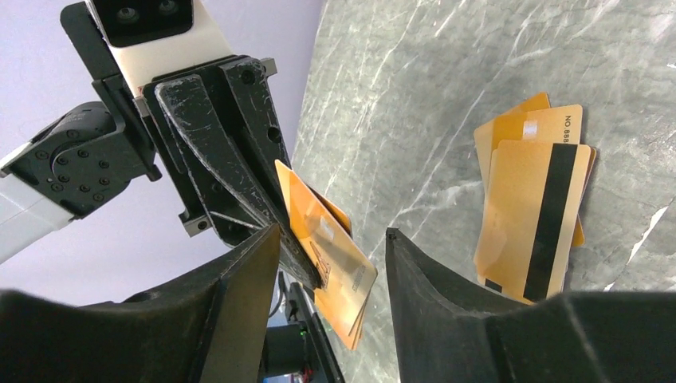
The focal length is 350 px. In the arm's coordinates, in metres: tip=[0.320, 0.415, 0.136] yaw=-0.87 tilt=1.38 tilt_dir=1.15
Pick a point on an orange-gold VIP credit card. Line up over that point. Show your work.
Orange-gold VIP credit card: at (538, 169)
Spot straight below the gripper: (330, 233)
Offset right in the picture ≈ 0.017 m
Offset up in the picture ≈ 0.038 m
Picture right, in the arm's axes = (cos(yaw), sin(yaw)) = (cos(-0.87), sin(-0.87)) = (0.645, -0.764)
Picture up, in the arm's axes = (-sin(yaw), cos(yaw)) = (0.764, 0.645)
Move = offset right * picture right + offset up * picture up = 0.017 * (0.645, -0.764) + 0.038 * (0.764, 0.645) = (0.040, 0.012) m
Target = tip + move = (0.320, 0.415) + (0.040, 0.012) = (0.360, 0.427) m
Length of the move = sqrt(0.040^2 + 0.012^2) = 0.042 m
Lined up before the move (within 0.02 m)? 0.042 >= 0.02, so no
